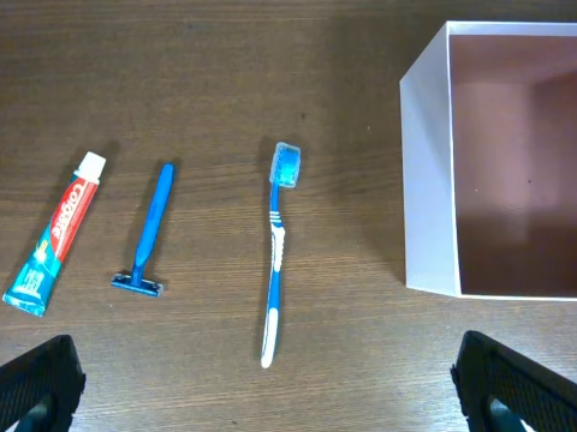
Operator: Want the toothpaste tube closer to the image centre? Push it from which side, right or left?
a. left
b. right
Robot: a. left
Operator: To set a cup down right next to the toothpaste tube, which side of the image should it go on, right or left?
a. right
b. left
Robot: b. left
